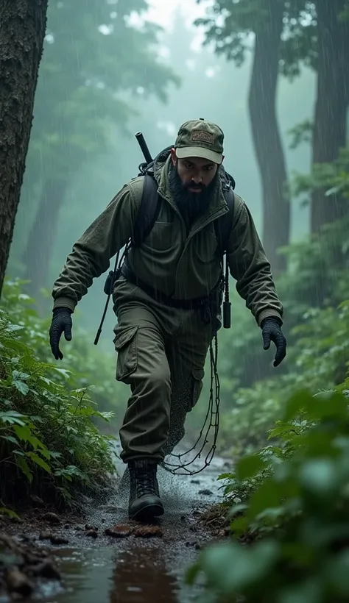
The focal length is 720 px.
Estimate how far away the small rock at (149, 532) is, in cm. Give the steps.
Edge pixels: (133, 533), (162, 533)
Real size ≈ 15.1 cm
Size in pixels = 162 − 133 = 29 px
Depth = focal length × real size / size in pixels = 720 × 15.1 / 29 = 374.9 cm
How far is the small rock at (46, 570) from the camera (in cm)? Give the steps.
Edge pixels: (32, 569), (60, 575)
Real size ≈ 9.8 cm
Size in pixels = √((60 − 32)² + (575 − 569)²) = 29 px
Depth = focal length × real size / size in pixels = 720 × 9.8 / 29 = 243.3 cm
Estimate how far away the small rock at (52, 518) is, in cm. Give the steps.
Edge pixels: (43, 514), (60, 522)
Real size ≈ 9.7 cm
Size in pixels = √((60 − 43)² + (522 − 514)²) = 19 px
Depth = focal length × real size / size in pixels = 720 × 9.7 / 19 = 367.6 cm
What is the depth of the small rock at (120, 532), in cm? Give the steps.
Edge pixels: (104, 532), (132, 531)
Real size ≈ 14.2 cm
Size in pixels = √((132 − 104)² + (532 − 531)²) = 28 px
Depth = focal length × real size / size in pixels = 720 × 14.2 / 28 = 365.1 cm
